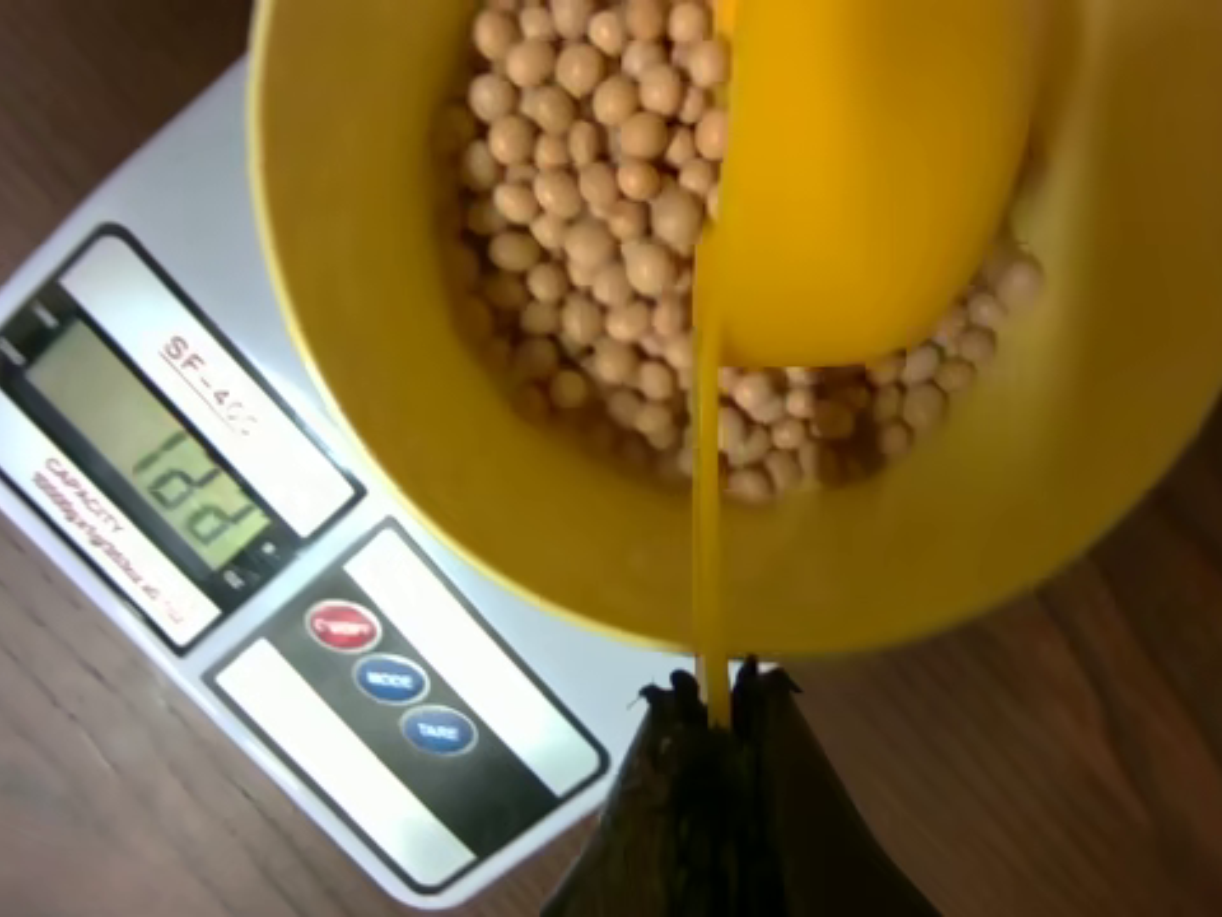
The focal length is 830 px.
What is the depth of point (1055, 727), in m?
0.196
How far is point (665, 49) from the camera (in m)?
0.123
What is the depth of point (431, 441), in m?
0.105
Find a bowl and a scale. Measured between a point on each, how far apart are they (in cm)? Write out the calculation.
Bowl: at (869, 561), depth ≈ 11.6 cm
Scale: at (434, 711), depth ≈ 16.8 cm
Difference in the image plane ≈ 8.6 cm
Depth difference = 16.8 − 11.6 = 5.2 cm
Straight-line distance = √(difference in the image plane² + depth difference²) = √(8.6² + 5.2²) = 10.0 cm
